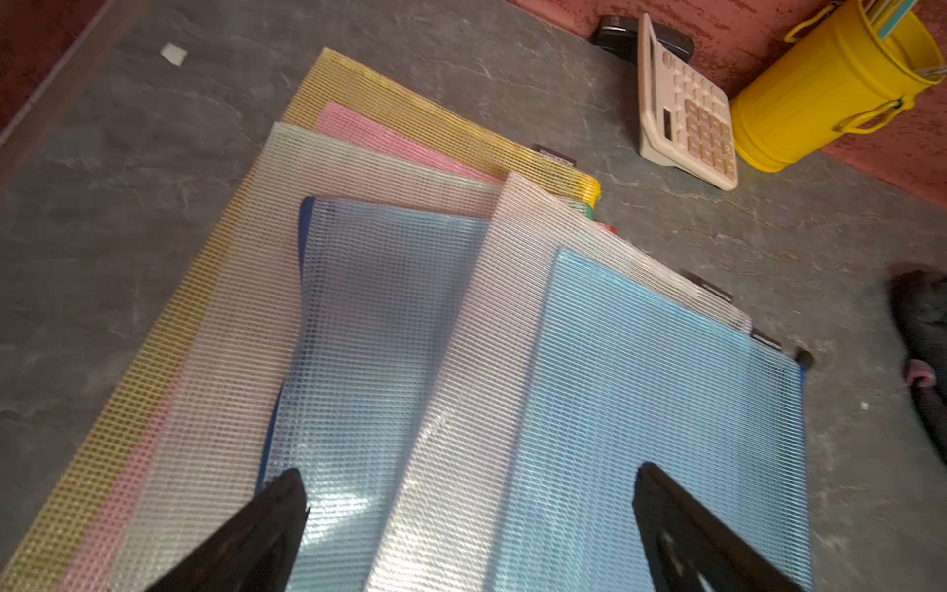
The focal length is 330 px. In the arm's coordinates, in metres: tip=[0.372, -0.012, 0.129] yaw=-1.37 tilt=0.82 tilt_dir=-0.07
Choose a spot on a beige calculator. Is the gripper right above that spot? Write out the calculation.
Beige calculator: at (686, 107)
Going straight down, the gripper lands at: (424, 446)
Gap right in the picture: about 0.242 m
Gap up in the picture: about 0.276 m
Picture right, in the arm's axes = (cos(yaw), sin(yaw)) = (cos(-1.37), sin(-1.37)) = (0.199, -0.980)
Picture up, in the arm's axes = (-sin(yaw), cos(yaw)) = (0.980, 0.199)
Move = gap right * picture right + gap up * picture up = 0.242 * (0.199, -0.980) + 0.276 * (0.980, 0.199) = (0.319, -0.182) m
Target = tip + move = (0.372, -0.012) + (0.319, -0.182) = (0.691, -0.194) m
Distance to move = sqrt(0.319^2 + (-0.182)^2) = 0.367 m
Lined up (within 0.02 m)? 0.367 >= 0.02, so no
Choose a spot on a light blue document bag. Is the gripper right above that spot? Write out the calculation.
Light blue document bag: at (640, 410)
Going straight down, the gripper lands at: (424, 446)
Gap right in the picture: about 0.157 m
Gap up in the picture: about 0.016 m
Picture right, in the arm's axes = (cos(yaw), sin(yaw)) = (cos(-1.37), sin(-1.37)) = (0.199, -0.980)
Picture up, in the arm's axes = (-sin(yaw), cos(yaw)) = (0.980, 0.199)
Move = gap right * picture right + gap up * picture up = 0.157 * (0.199, -0.980) + 0.016 * (0.980, 0.199) = (0.047, -0.151) m
Target = tip + move = (0.372, -0.012) + (0.047, -0.151) = (0.419, -0.163) m
Distance to move = sqrt(0.047^2 + (-0.151)^2) = 0.158 m
Lined up (within 0.02 m)? 0.158 >= 0.02, so no
